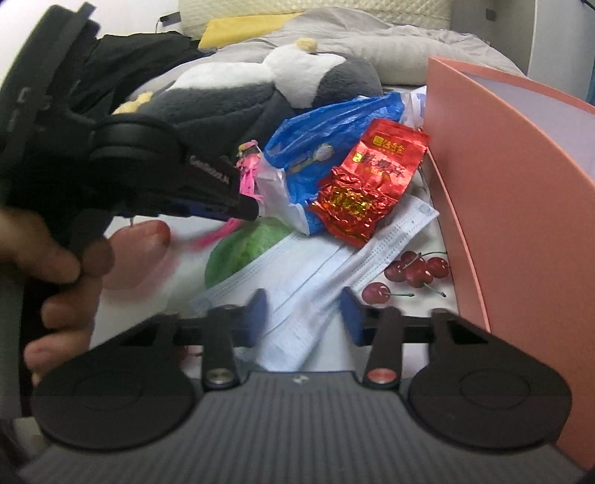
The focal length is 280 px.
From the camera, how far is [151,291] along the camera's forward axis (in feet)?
0.616

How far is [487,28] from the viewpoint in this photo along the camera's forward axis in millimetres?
1245

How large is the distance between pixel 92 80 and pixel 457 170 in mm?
770

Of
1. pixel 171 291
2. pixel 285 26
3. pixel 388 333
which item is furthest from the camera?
pixel 285 26

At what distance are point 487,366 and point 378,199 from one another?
0.509 ft

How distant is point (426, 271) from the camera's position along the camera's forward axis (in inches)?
7.25

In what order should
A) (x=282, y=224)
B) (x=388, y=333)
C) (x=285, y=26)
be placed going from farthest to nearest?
(x=285, y=26) > (x=282, y=224) > (x=388, y=333)

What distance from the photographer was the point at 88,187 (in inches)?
3.76

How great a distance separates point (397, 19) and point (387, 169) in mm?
1831

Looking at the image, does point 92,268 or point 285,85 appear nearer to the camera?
point 92,268

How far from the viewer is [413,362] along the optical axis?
126mm

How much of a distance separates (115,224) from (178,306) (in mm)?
150

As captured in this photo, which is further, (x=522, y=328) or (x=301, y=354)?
(x=301, y=354)

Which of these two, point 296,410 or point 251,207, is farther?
point 251,207

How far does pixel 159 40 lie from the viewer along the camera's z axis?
23.11 inches

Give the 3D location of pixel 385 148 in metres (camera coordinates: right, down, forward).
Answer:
(0.066, -0.066, 0.207)

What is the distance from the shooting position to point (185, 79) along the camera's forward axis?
25.3cm

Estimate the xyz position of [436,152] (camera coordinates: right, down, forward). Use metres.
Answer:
(0.124, -0.073, 0.228)

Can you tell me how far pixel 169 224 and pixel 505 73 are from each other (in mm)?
399

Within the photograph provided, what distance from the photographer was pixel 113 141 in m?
0.088

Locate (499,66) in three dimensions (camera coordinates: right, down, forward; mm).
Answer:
(729, -607, 684)

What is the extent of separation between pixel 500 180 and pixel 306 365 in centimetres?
14.4

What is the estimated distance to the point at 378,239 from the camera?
19.7 centimetres
